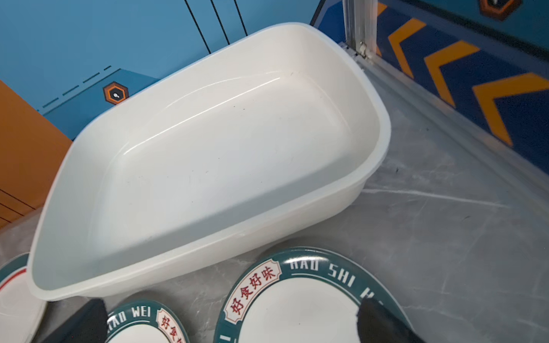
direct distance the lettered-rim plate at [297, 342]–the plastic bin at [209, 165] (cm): 26
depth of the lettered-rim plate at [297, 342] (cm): 26
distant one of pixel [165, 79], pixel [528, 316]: pixel [165, 79]
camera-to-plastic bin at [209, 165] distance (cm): 41
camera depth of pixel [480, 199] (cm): 30
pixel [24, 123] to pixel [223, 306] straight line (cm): 47
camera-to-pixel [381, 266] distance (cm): 28
